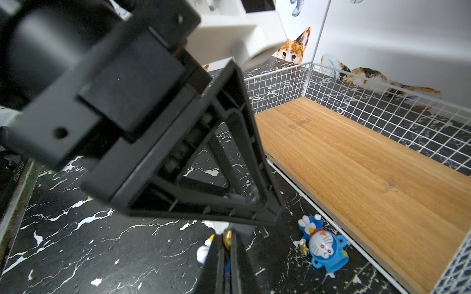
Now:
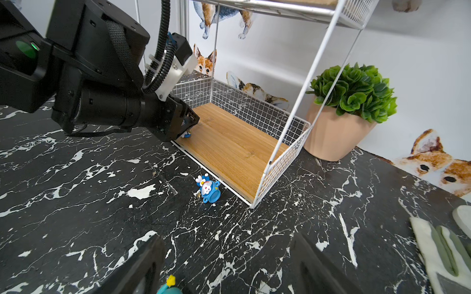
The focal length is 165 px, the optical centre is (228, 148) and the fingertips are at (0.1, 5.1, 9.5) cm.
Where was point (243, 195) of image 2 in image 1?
[394, 273]
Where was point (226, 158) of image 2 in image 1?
[345, 188]
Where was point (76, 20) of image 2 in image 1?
out of view
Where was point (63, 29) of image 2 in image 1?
out of view
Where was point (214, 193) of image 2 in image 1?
[341, 261]
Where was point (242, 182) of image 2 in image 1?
[385, 244]
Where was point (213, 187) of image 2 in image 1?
[336, 250]
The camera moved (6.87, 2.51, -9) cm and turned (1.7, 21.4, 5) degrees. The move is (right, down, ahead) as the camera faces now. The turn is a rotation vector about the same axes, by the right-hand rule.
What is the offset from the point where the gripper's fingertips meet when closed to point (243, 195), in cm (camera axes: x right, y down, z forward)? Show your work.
Same point in image 1: (394, 273)
Lens distortion: small
With the camera's turn undone = (394, 273) rotated by (-1.7, -21.4, -5) degrees = (310, 240)
Disparity in x = 310 − 243 = 67 px
Pixels from centre = 310 − 228 = 82 px
Depth = (focal length × move right − pixels from centre × move ahead) ÷ disparity = (165 × 6.87 − 82 × (-9)) ÷ 67 = (1133.55 − (-738)) ÷ 67 = 1871.55 ÷ 67 = 27.9 cm
Right of the camera ≈ 2.6 cm
Down from the camera ≈ 7.4 cm
Offset = (right, down, depth) − fingertips = (2.6, 7.4, 27.9) − (0.1, 5.1, 9.5) = (2.5, 2.3, 18.4) cm
Would closing now pinch that exact spot? no
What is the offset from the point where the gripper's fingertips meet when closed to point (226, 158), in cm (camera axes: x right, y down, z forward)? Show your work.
Same point in image 1: (345, 188)
Lens distortion: small
With the camera's turn undone = (345, 188) rotated by (-1.7, -21.4, -5) degrees = (272, 180)
Disparity in x = 272 − 226 = 46 px
Pixels from centre = 272 − 228 = 44 px
Depth = (focal length × move right − pixels from centre × move ahead) ÷ disparity = (165 × 6.87 − 44 × (-9)) ÷ 46 = (1133.55 − (-396)) ÷ 46 = 1529.55 ÷ 46 = 33.3 cm
Right of the camera = (x − centre x) × depth ÷ focal length = (226 − 228) × 33.3 ÷ 165 = -0.4 cm
Down from the camera = (y − centre y) × depth ÷ focal length = (158 − 148) × 33.3 ÷ 165 = 2.0 cm
Offset = (right, down, depth) − fingertips = (-0.4, 2.0, 33.3) − (0.1, 5.1, 9.5) = (-0.5, -3.1, 23.8) cm
Would closing now pinch that exact spot? no
